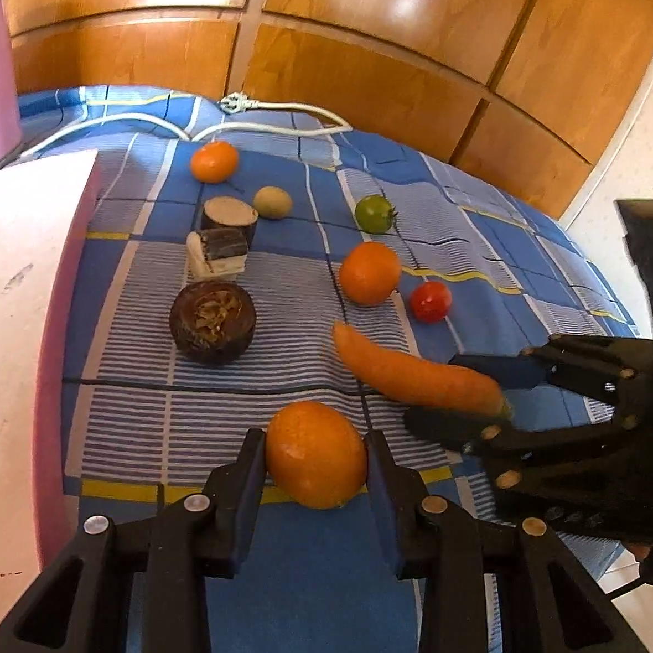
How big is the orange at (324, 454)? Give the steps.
Physical size ~ 3.4 cm
Endpoints: (266, 459), (366, 451)
Size in pixels = sqrt((366 - 266)**2 + (459 - 451)**2) = 100 px
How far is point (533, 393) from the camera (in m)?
0.20
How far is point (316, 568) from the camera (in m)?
0.11
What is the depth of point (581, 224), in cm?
58.1
